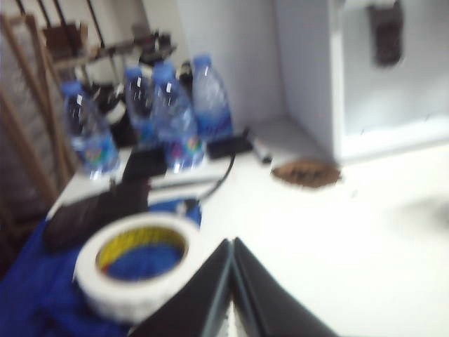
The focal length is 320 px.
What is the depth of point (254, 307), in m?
0.066
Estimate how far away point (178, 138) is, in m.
0.515
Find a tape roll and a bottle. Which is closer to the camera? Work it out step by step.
Tape roll: at (122, 301), depth ≈ 26.4 cm
Bottle: at (88, 130), depth ≈ 55.3 cm
Comparison: 26.4 < 55.3
Closer: tape roll
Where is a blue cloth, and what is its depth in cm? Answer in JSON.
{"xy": [43, 303], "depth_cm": 29.9}
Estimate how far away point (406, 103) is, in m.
0.462
